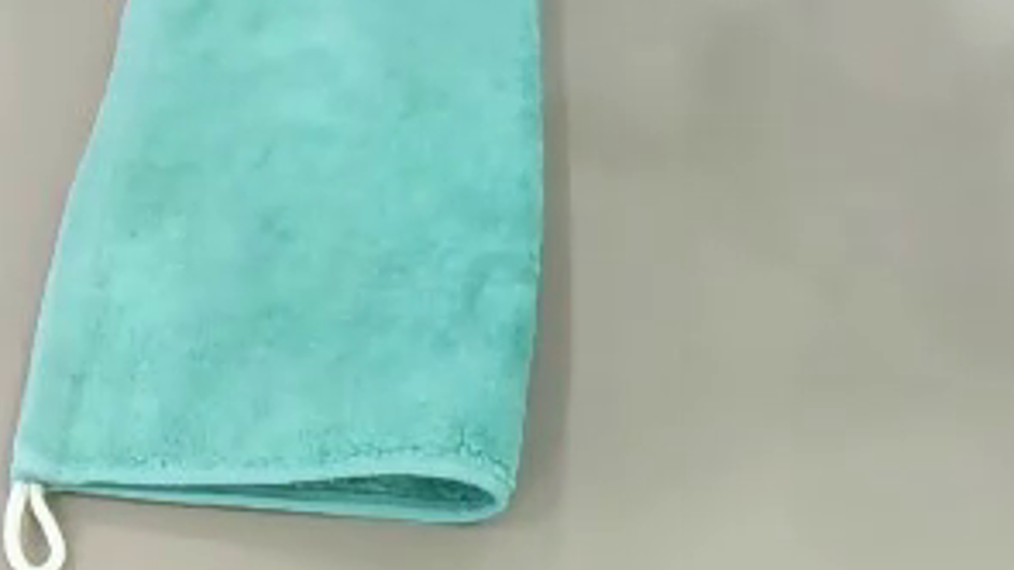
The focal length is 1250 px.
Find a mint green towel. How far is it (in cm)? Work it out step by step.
Location: (290, 303)
Endpoints: (67, 207), (541, 207)
Apparent span = 541 − 67 = 474 px
Actual span ≈ 17.8 cm
Depth = focal length × actual span / apparent span = 1250 × 17.8 / 474 = 46.9 cm
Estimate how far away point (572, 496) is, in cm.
39.9
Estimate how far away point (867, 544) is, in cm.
39.7
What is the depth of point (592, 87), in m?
0.500
